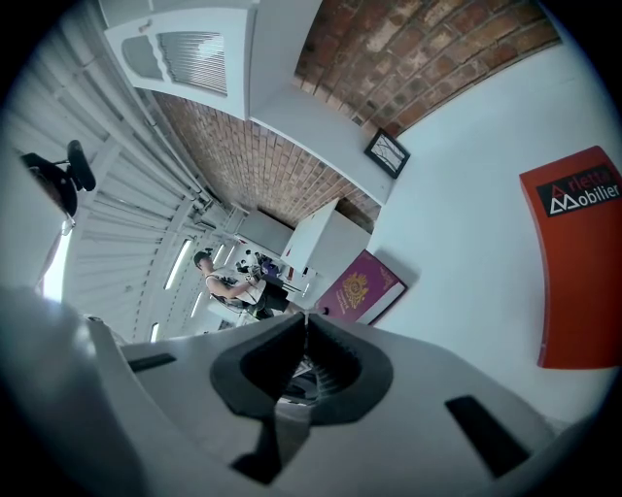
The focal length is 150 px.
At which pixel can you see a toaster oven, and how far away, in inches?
No toaster oven in this image.

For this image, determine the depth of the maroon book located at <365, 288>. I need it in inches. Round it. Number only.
12

